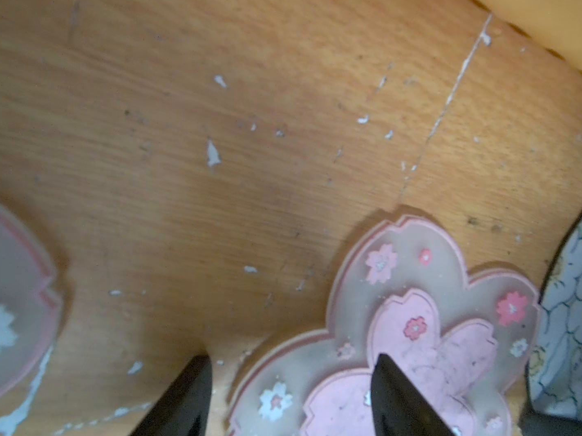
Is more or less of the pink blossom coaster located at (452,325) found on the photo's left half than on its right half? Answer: Less
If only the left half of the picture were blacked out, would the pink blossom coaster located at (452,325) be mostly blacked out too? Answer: No
